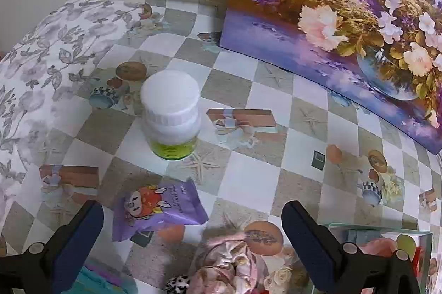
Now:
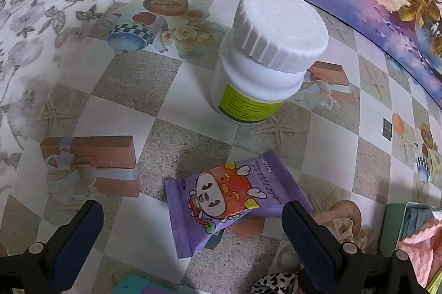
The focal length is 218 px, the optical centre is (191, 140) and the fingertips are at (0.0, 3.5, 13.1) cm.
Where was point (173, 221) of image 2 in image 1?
[114, 221]
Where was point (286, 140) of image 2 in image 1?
[205, 173]
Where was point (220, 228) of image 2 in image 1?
[140, 226]
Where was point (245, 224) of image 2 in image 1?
[168, 230]
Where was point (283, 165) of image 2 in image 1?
[196, 189]
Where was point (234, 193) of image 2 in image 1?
[149, 202]
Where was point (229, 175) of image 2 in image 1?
[149, 192]
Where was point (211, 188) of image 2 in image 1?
[136, 199]
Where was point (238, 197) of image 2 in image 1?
[150, 205]
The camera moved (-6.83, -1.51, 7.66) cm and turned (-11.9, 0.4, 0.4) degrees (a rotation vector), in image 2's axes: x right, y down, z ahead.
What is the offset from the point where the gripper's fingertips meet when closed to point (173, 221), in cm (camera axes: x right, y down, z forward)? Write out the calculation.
Same point in image 1: (114, 221)
Lens distortion: too large to triangulate
Depth ≈ 14.0 cm
Right of the camera ≈ -1.2 cm
Down from the camera ≈ 5.5 cm
Offset = (right, down, depth) − fingertips = (-1.2, 5.5, 14.0) − (0.0, 3.5, 13.1) = (-1.2, 2.0, 0.9) cm
Between the fingers? no
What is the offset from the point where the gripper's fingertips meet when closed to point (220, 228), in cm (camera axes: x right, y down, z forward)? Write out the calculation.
Same point in image 1: (140, 226)
Lens distortion: too large to triangulate
Depth ≈ 12.4 cm
Right of the camera ≈ 1.8 cm
Down from the camera ≈ 5.3 cm
Offset = (right, down, depth) − fingertips = (1.8, 5.3, 12.4) − (0.0, 3.5, 13.1) = (1.8, 1.8, -0.7) cm
Between the fingers? maybe
